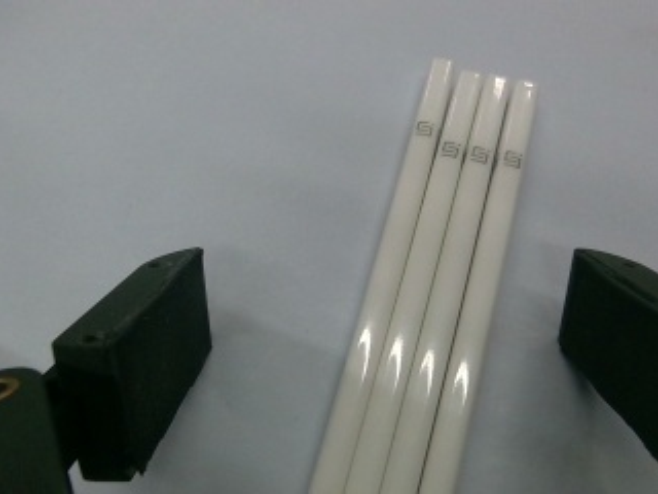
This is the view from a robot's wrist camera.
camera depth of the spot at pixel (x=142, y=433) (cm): 7
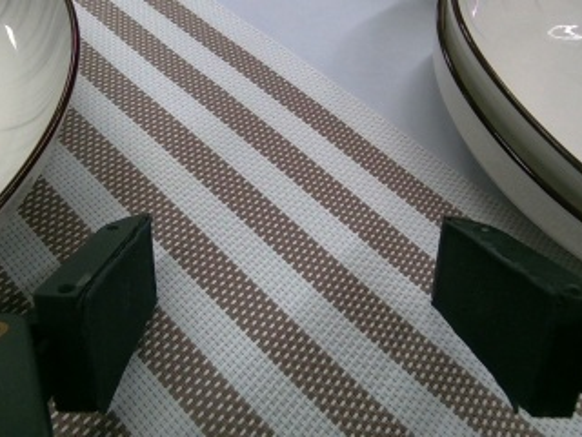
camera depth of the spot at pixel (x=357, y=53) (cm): 17
